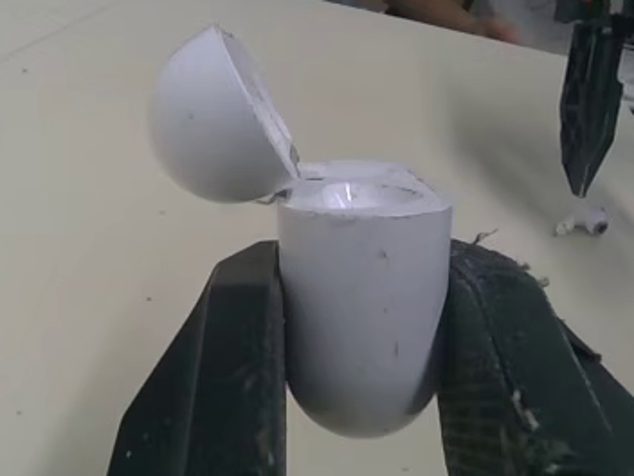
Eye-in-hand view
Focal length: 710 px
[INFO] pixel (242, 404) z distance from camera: 6.3 centimeters
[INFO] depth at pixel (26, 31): 44.0 centimeters
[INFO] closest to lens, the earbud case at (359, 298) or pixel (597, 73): The earbud case at (359, 298)
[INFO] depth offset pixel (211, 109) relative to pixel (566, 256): -26.0 centimeters
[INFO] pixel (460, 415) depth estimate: 7.7 centimeters
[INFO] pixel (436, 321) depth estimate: 8.0 centimeters
